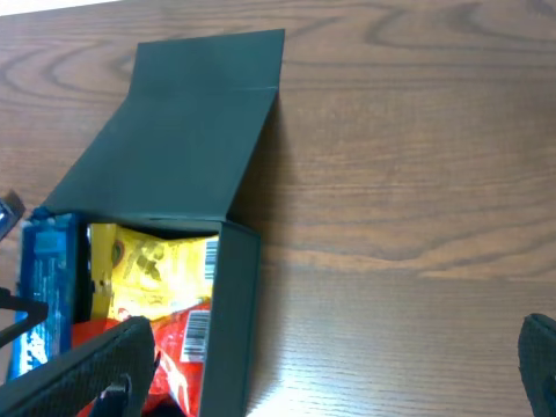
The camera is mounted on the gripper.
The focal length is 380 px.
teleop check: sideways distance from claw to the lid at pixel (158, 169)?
Around 6.7 inches left.
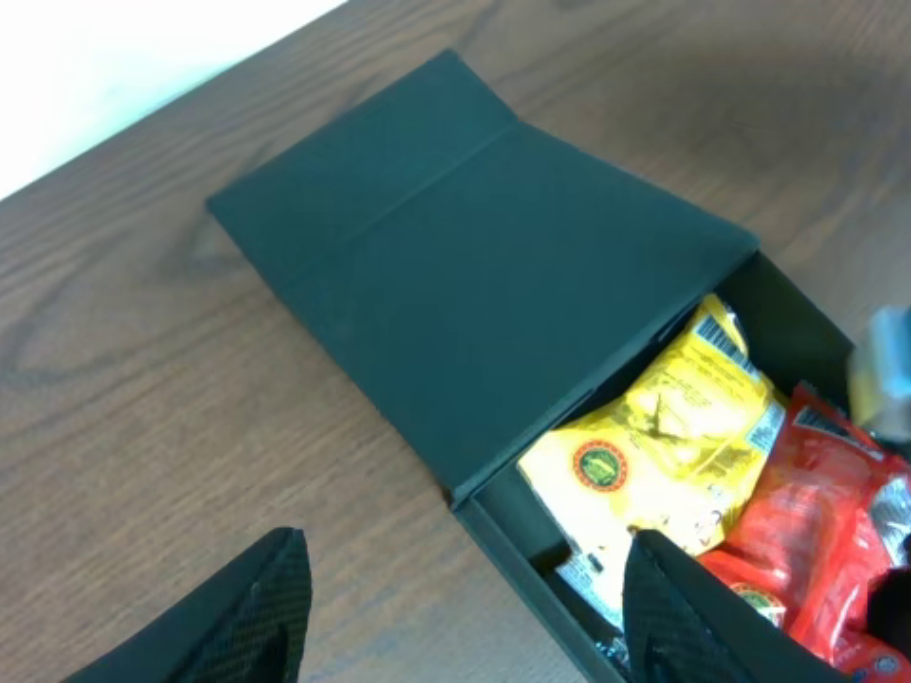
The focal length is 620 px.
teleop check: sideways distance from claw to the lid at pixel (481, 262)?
Around 0.4 inches right.
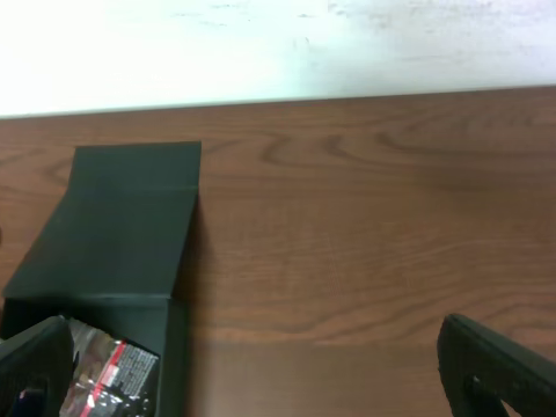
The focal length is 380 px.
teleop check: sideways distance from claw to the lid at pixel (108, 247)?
Around 7.1 inches left.
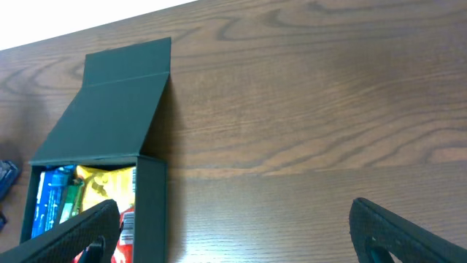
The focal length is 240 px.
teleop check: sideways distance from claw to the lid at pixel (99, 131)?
Around 8.4 inches left.
